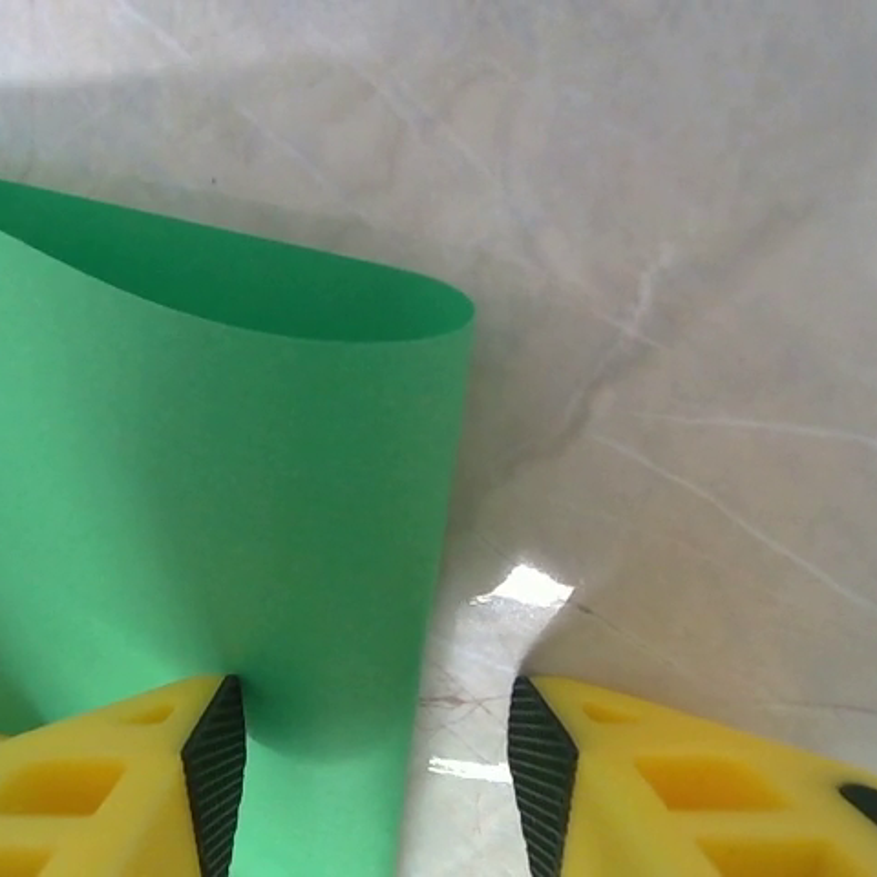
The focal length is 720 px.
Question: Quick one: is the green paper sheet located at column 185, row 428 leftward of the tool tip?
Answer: yep

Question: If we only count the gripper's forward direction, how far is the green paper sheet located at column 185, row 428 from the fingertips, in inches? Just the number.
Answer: 0.5

